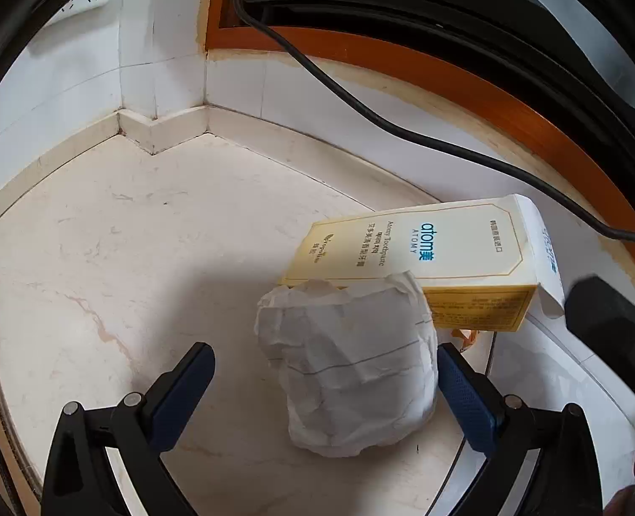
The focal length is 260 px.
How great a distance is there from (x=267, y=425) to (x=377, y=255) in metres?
0.096

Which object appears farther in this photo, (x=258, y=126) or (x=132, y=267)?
(x=258, y=126)

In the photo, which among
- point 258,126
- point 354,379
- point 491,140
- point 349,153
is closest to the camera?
point 354,379

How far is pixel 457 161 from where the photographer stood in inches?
6.40

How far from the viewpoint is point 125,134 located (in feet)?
0.933

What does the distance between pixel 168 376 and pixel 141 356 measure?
2.35 inches

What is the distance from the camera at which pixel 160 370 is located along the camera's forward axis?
112 mm

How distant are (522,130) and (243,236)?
0.214m

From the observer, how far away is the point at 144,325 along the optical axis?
0.126 m

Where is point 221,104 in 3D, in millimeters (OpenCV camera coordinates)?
(-118, -191, 266)

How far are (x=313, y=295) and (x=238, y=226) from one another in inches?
5.16

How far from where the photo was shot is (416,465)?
3.85 inches

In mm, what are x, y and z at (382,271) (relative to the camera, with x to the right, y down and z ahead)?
(26, 5, 101)

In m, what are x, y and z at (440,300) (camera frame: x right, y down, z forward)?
(0.046, 0.015, 0.089)

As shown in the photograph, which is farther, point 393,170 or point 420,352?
point 393,170

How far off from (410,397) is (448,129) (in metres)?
0.172

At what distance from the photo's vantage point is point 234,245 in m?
0.178

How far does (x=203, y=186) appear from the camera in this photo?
0.220 meters

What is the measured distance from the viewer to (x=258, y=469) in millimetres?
89

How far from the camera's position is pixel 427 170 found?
183 mm

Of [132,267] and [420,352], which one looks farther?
[132,267]

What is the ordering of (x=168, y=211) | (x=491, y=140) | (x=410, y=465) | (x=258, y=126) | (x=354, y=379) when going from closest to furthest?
(x=354, y=379)
(x=410, y=465)
(x=491, y=140)
(x=168, y=211)
(x=258, y=126)

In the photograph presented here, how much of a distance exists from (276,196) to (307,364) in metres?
0.177
